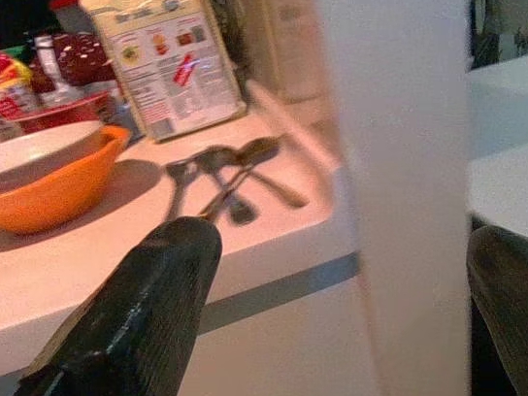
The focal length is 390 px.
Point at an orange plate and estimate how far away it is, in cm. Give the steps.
Position in the image: (66, 193)
Endpoints: (57, 170), (83, 211)
Size in the image = √((83 - 57)² + (211 - 170)²) = 49 px
Actual size ≈ 4.0 cm
Distance from the camera = focal length · actual size / size in the image = 390 · 4.0 / 49 = 31.8 cm
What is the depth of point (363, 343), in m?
0.312
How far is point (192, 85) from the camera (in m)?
0.499
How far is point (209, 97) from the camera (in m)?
0.512
